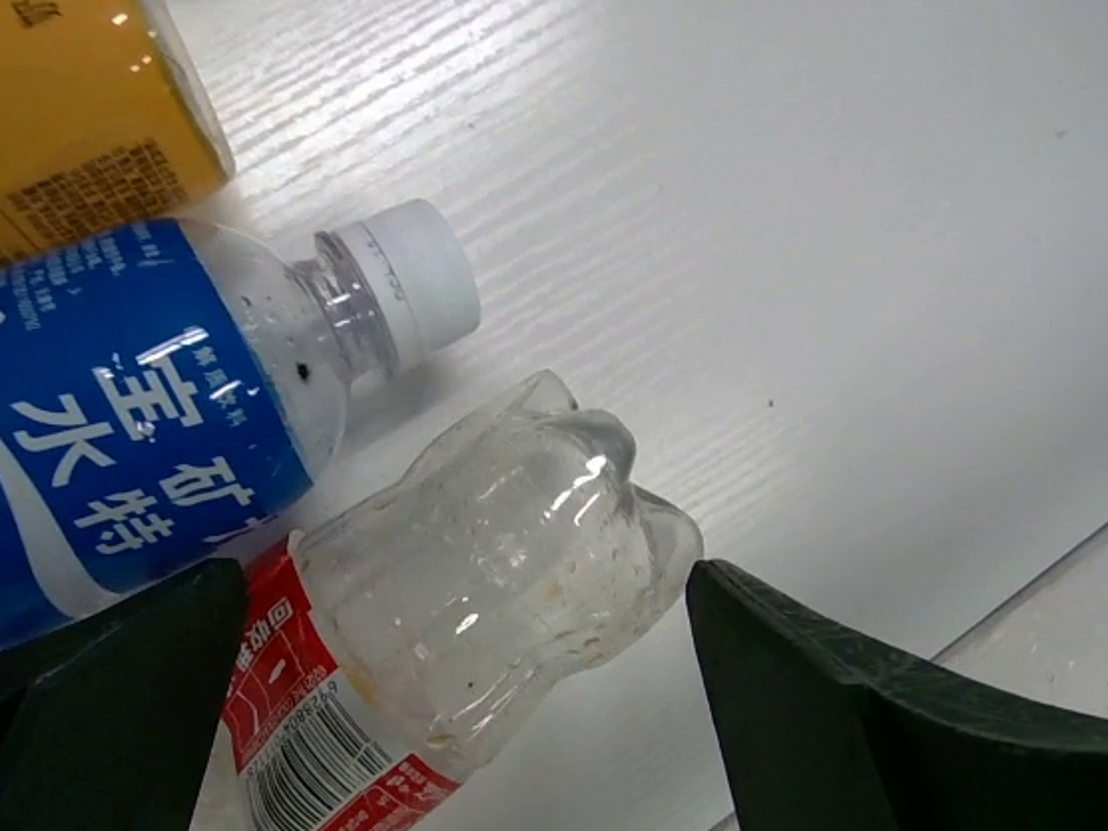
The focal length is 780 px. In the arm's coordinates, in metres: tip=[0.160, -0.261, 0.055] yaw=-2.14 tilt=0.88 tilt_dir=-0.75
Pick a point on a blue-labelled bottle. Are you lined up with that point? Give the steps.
Blue-labelled bottle: at (90, 449)
Where the gripper would land if it went straight down: (463, 574)
Error right in the picture ≈ -0.061 m
Error up in the picture ≈ 0.024 m
Picture right, in the arm's axes = (cos(yaw), sin(yaw)) = (cos(-2.14), sin(-2.14)) = (-0.539, -0.842)
Picture up, in the arm's axes = (-sin(yaw), cos(yaw)) = (0.842, -0.539)
Move = error right · picture right + error up · picture up = -0.061 · (-0.539, -0.842) + 0.024 · (0.842, -0.539) = (0.053, 0.038) m
Target = tip + move = (0.160, -0.261) + (0.053, 0.038) = (0.213, -0.223) m
Length of the move = √(0.053² + 0.038²) = 0.065 m
Lined up (within 0.02 m)? 0.065 ≥ 0.02, so no
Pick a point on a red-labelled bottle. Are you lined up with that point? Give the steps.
Red-labelled bottle: at (451, 616)
Where the gripper would land if it went straight down: (463, 574)
Error right in the picture ≈ -0.004 m
Error up in the picture ≈ -0.006 m
Picture right, in the arm's axes = (cos(yaw), sin(yaw)) = (cos(-2.14), sin(-2.14)) = (-0.539, -0.842)
Picture up, in the arm's axes = (-sin(yaw), cos(yaw)) = (0.842, -0.539)
Move = error right · picture right + error up · picture up = -0.004 · (-0.539, -0.842) + (-0.006) · (0.842, -0.539) = (-0.003, 0.007) m
Target = tip + move = (0.160, -0.261) + (-0.003, 0.007) = (0.157, -0.254) m
Length of the move = √((-0.003)² + 0.007²) = 0.008 m
Lined up (within 0.02 m)? 0.008 < 0.02, so yes
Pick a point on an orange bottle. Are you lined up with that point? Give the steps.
Orange bottle: at (10, 120)
Where the gripper would land if it went straight down: (463, 574)
Error right in the picture ≈ -0.072 m
Error up in the picture ≈ 0.074 m
Picture right, in the arm's axes = (cos(yaw), sin(yaw)) = (cos(-2.14), sin(-2.14)) = (-0.539, -0.842)
Picture up, in the arm's axes = (-sin(yaw), cos(yaw)) = (0.842, -0.539)
Move = error right · picture right + error up · picture up = -0.072 · (-0.539, -0.842) + 0.074 · (0.842, -0.539) = (0.101, 0.021) m
Target = tip + move = (0.160, -0.261) + (0.101, 0.021) = (0.261, -0.240) m
Length of the move = √(0.101² + 0.021²) = 0.103 m
Lined up (within 0.02 m)? 0.103 ≥ 0.02, so no
